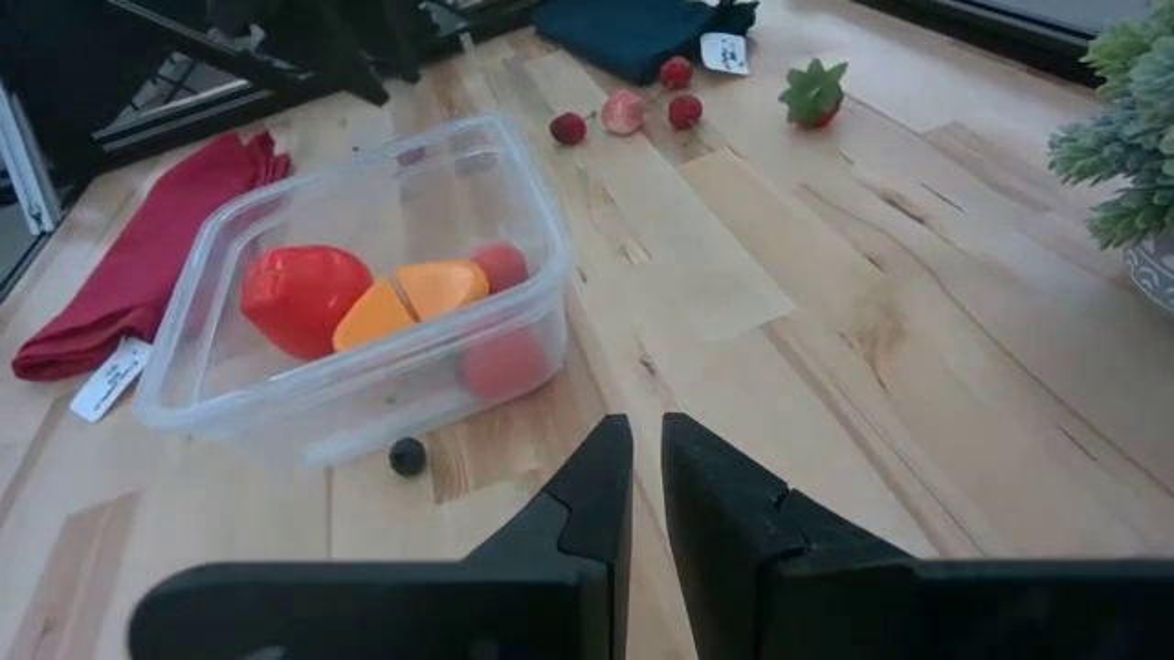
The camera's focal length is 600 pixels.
Is the red pepper at (303, 285) more than 2.2 cm in width?
=> yes
Please report the distance between the lens and the strawberry at (674, 70).
=> The distance from the camera to the strawberry at (674, 70) is 44.3 cm.
What's the depth of the red pepper at (303, 285) in this frame?
=> The z-distance from the camera to the red pepper at (303, 285) is 27.9 cm.
Depth to the small dark ball at (409, 457), please.
=> The camera is separated from the small dark ball at (409, 457) by 24.8 cm.
